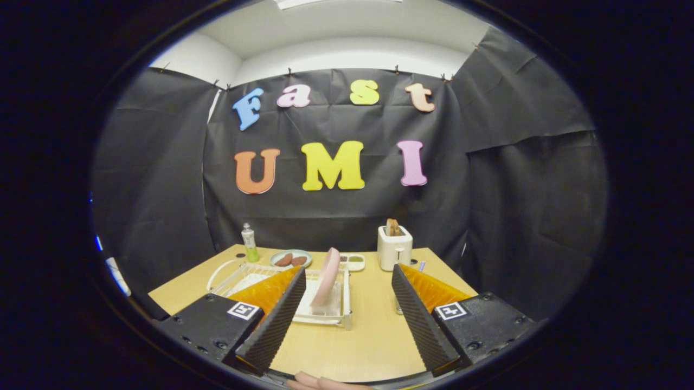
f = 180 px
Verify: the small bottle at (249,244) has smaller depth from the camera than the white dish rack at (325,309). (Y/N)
N
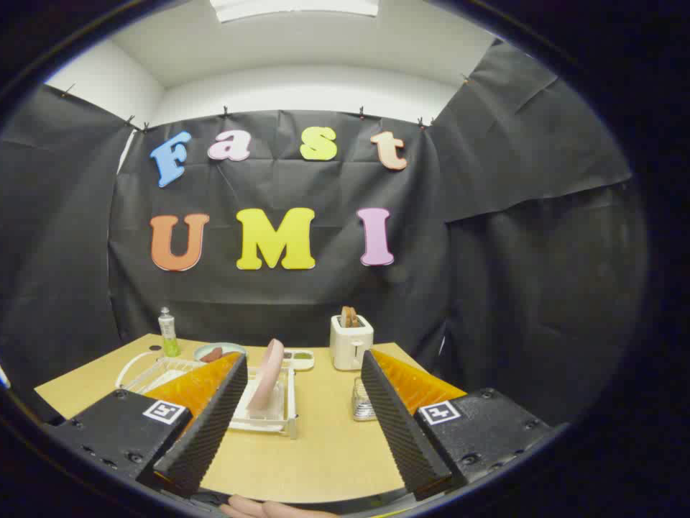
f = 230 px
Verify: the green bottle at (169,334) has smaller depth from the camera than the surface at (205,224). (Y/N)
Y
